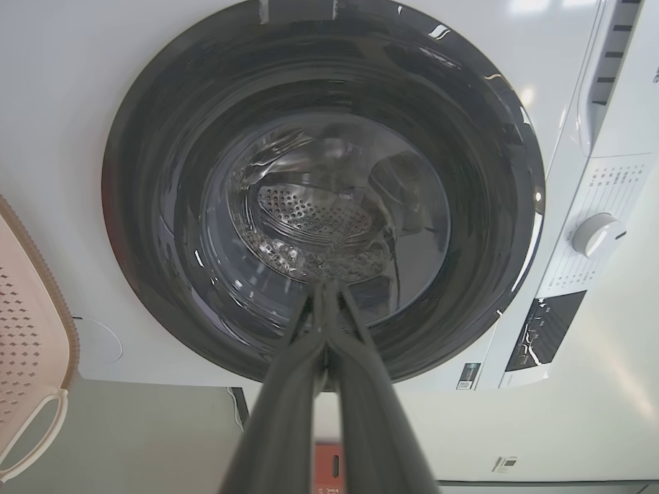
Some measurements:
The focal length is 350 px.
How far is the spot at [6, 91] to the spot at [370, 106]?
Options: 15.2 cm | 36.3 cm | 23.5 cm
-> 36.3 cm
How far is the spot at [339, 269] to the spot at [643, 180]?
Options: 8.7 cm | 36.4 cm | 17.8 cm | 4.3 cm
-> 36.4 cm
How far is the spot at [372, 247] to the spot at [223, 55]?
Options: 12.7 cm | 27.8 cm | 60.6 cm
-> 27.8 cm
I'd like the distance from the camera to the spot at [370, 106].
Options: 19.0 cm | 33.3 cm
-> 33.3 cm
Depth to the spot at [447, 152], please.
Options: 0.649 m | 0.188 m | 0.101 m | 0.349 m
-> 0.349 m
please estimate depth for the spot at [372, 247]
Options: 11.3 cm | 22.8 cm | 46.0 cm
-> 46.0 cm
